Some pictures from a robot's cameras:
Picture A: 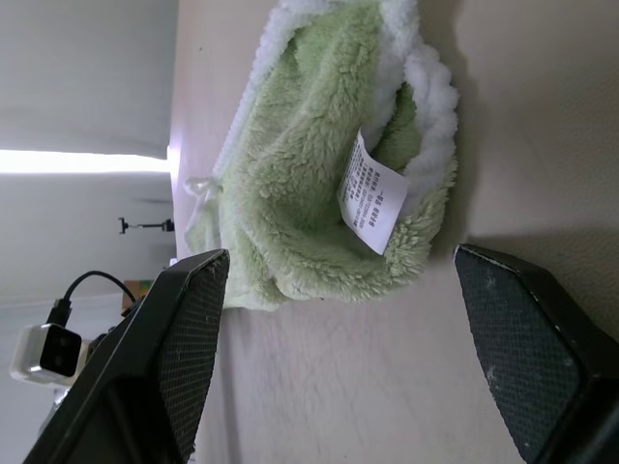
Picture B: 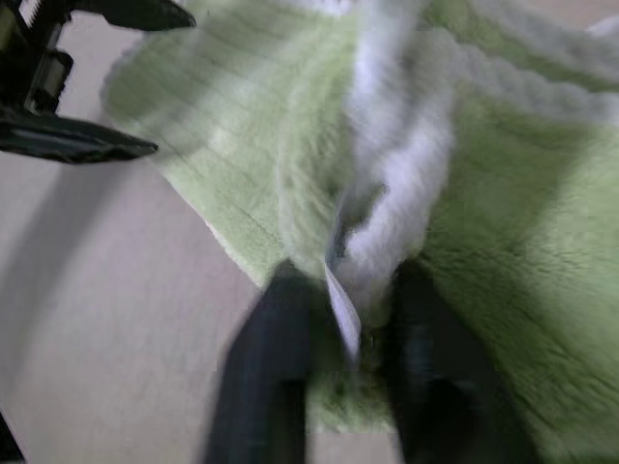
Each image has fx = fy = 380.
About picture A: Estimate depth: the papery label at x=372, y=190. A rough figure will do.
The depth is 10cm.
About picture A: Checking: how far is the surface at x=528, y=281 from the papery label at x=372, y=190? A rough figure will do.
Around 4cm.
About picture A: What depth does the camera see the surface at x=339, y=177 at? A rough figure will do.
That's 11cm.
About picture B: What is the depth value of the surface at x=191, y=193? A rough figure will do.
Roughly 14cm.
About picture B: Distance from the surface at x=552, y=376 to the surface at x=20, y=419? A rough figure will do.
They're about 29cm apart.
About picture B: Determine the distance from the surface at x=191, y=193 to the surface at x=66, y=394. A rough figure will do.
That's roughly 17cm.
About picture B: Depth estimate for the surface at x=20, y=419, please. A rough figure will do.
24cm or so.
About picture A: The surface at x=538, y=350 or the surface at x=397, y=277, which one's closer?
I'd say the surface at x=538, y=350.
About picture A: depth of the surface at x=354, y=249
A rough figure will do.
Close to 11cm.
